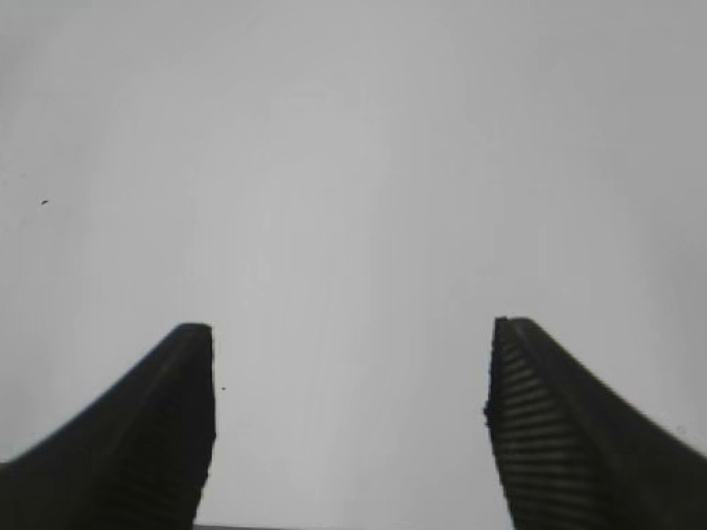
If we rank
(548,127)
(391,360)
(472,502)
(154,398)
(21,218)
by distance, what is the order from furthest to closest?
(548,127) > (21,218) > (391,360) > (472,502) > (154,398)

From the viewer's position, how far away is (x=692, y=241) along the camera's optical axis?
0.423m

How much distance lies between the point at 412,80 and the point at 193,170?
0.174 meters

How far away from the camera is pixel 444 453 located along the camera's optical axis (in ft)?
1.151

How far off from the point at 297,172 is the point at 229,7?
0.184m

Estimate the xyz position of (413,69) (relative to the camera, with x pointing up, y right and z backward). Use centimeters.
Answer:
(14.7, 4.5, -50.8)

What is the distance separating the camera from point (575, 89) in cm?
49.6

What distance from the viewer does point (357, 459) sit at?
1.145 ft

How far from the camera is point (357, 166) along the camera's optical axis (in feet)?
1.491

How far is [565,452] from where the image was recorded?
0.285 ft

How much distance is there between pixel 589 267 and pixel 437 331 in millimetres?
104

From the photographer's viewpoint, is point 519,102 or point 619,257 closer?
point 619,257

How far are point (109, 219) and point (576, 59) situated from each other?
357 millimetres

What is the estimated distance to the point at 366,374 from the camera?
37.3 cm

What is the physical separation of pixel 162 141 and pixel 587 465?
0.431 m

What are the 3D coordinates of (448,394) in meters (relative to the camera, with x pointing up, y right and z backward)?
(-0.068, 0.050, -0.368)

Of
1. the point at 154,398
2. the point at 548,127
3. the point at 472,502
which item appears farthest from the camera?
the point at 548,127

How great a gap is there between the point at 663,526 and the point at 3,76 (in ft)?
1.778

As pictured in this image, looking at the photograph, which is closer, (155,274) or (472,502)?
(472,502)

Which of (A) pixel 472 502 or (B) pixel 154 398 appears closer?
(B) pixel 154 398

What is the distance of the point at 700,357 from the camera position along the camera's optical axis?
1.250ft

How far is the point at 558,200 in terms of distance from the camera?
0.440 m

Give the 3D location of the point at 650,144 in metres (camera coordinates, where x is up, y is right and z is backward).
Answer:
(0.083, 0.204, -0.467)
